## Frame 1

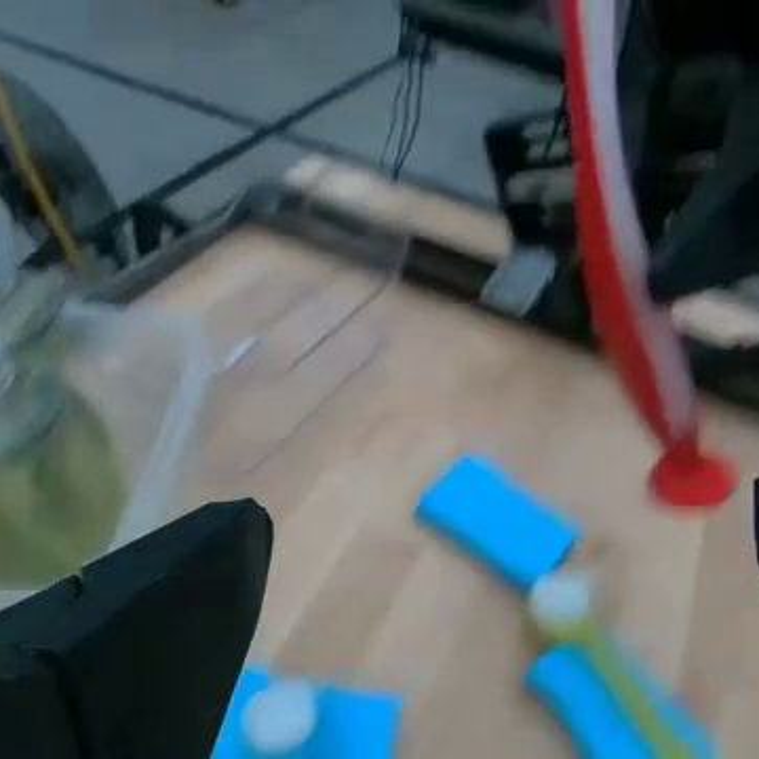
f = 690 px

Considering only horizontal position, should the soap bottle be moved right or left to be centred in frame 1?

right

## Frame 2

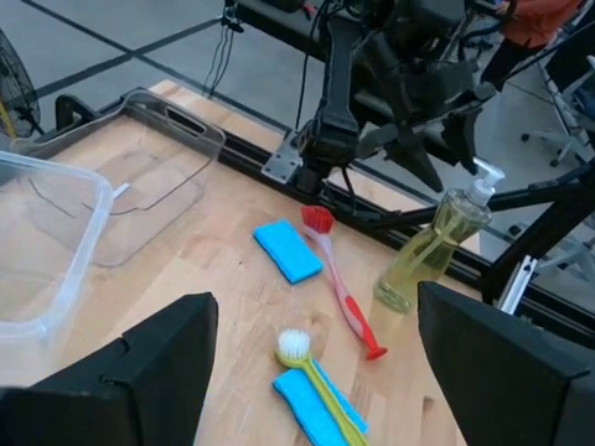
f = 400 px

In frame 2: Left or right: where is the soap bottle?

right

